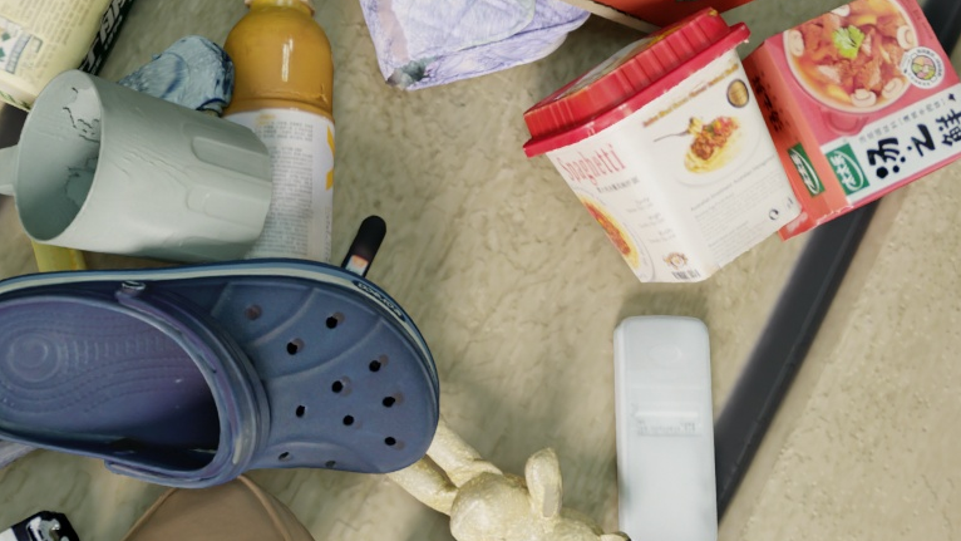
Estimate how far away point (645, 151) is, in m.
0.592
